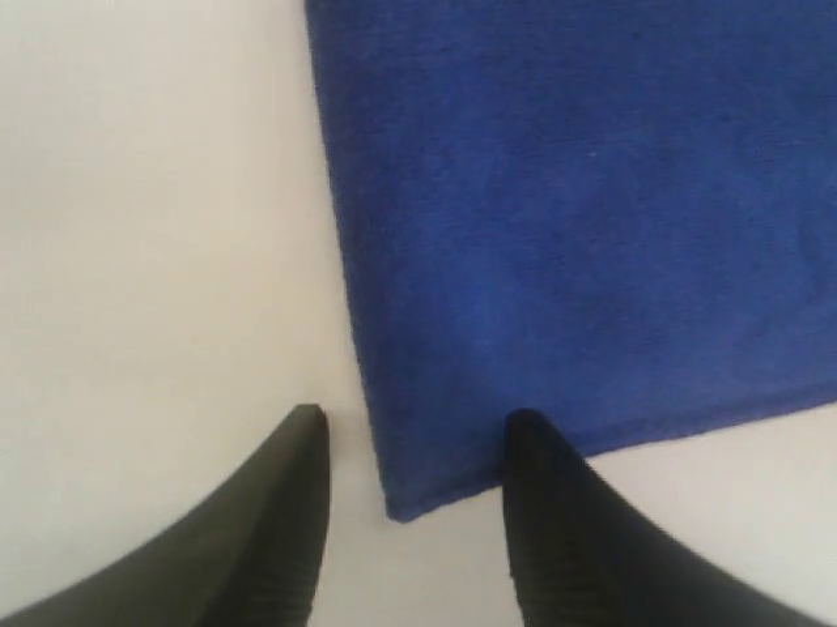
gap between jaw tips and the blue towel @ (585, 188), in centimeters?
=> Around 6.2 centimetres
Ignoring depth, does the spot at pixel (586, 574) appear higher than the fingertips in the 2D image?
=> No
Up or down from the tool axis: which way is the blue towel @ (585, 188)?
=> Up
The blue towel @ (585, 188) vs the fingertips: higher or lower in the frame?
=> Higher
